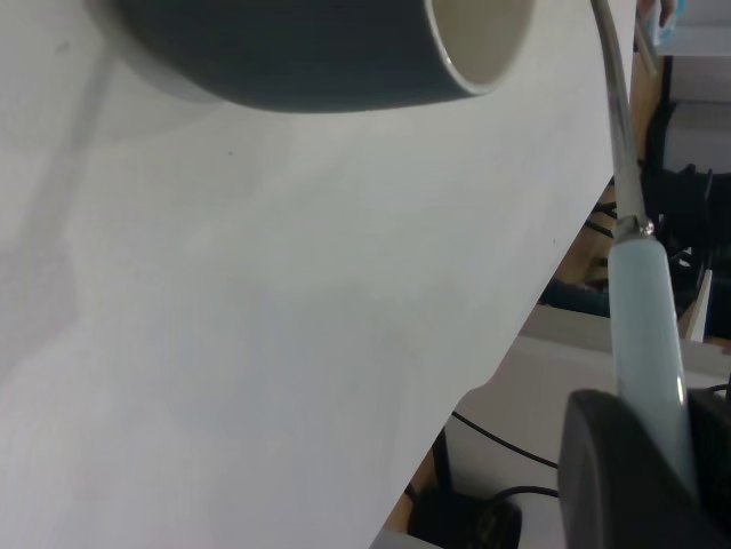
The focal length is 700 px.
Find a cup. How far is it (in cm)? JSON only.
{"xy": [297, 52], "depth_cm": 16.2}
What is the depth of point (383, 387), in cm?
36.0
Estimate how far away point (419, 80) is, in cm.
16.3
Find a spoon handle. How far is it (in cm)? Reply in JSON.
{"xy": [645, 332], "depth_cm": 11.5}
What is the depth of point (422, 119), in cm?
35.0
